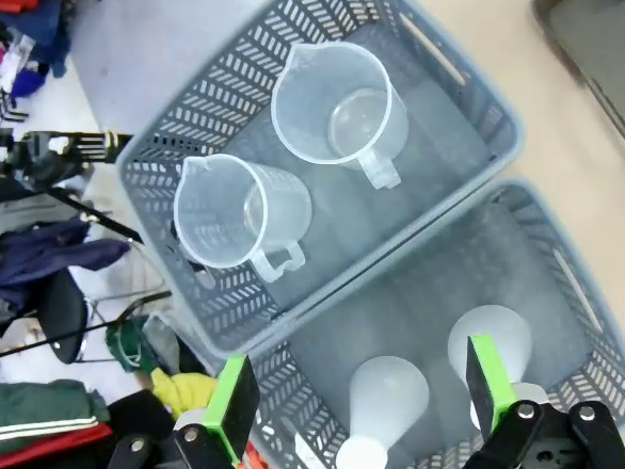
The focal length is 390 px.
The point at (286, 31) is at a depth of 32.9 centimetres.
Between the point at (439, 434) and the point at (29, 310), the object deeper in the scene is the point at (29, 310).
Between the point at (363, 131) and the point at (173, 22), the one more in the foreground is the point at (363, 131).
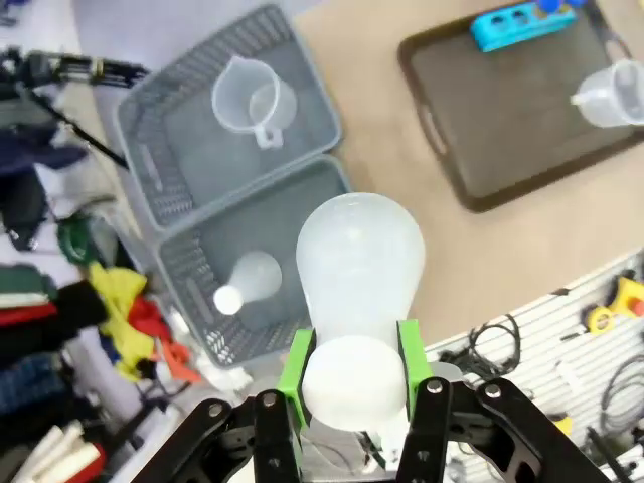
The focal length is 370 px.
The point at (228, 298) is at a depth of 49.0 centimetres.
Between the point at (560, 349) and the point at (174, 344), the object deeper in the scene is the point at (174, 344).
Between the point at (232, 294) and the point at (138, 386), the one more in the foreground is the point at (232, 294).
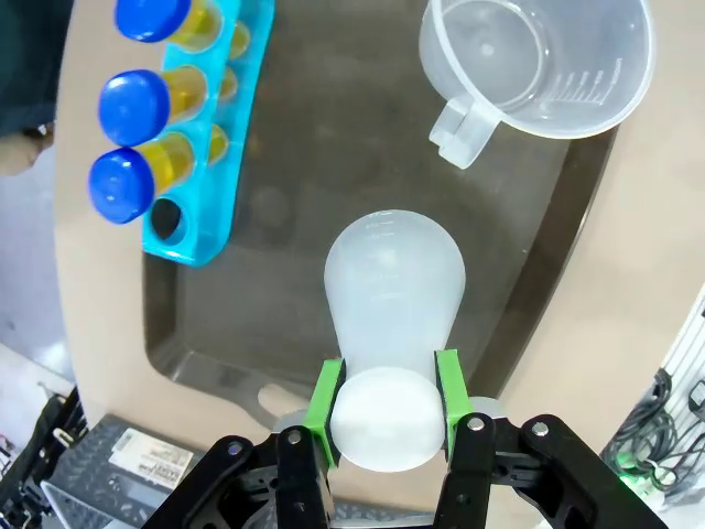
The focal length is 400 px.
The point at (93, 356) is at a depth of 35.5 centimetres.
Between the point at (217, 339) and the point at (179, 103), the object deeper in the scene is the point at (217, 339).
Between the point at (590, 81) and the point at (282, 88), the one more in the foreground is the point at (590, 81).
